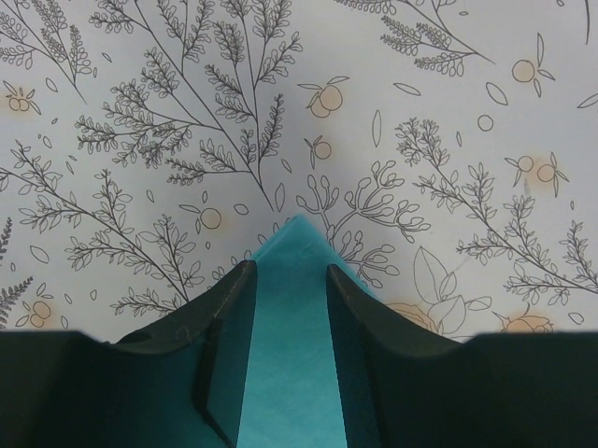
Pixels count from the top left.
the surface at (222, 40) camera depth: 143 millimeters.
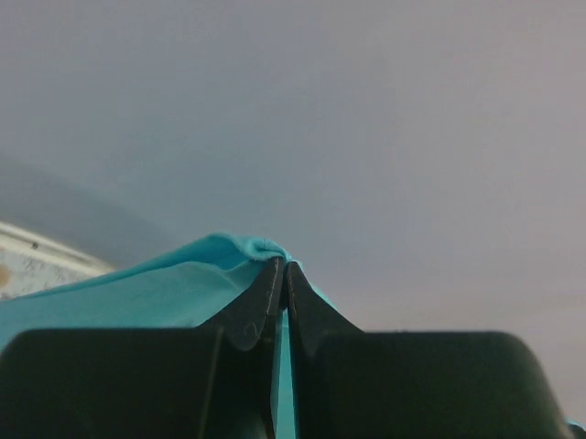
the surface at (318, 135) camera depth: 317 millimeters.
